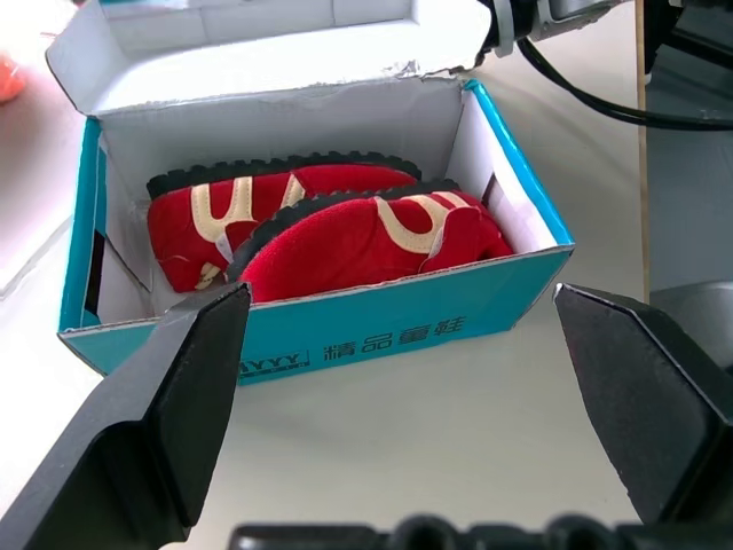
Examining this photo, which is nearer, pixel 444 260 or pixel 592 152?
pixel 444 260

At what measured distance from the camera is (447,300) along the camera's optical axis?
0.196 metres

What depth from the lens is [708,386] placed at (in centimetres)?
6.4

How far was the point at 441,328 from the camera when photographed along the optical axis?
0.225 meters

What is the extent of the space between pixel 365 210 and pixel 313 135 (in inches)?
2.87

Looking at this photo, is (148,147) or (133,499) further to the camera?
(148,147)

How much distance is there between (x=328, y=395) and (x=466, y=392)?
0.071 m

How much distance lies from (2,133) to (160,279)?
0.669 ft

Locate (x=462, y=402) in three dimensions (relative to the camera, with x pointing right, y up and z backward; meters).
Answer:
(0.048, -0.064, -0.229)

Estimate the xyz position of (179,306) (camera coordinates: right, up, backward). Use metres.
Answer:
(-0.035, -0.006, -0.084)

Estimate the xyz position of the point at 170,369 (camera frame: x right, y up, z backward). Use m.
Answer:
(-0.029, -0.014, -0.066)

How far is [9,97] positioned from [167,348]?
1.304 ft

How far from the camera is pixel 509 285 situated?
0.198 metres

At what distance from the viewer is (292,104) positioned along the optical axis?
0.769 ft

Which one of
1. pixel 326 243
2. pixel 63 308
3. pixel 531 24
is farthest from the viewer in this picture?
pixel 531 24

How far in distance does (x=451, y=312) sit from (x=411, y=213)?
0.050 metres

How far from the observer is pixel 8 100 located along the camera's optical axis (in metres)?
0.345

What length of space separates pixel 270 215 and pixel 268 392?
89 mm

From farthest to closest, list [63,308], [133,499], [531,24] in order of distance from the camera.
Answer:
[531,24] > [63,308] > [133,499]

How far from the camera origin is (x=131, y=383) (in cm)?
6.4

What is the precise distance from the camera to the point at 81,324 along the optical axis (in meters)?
0.156

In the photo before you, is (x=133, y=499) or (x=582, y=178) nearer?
(x=133, y=499)

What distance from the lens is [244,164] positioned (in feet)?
0.813
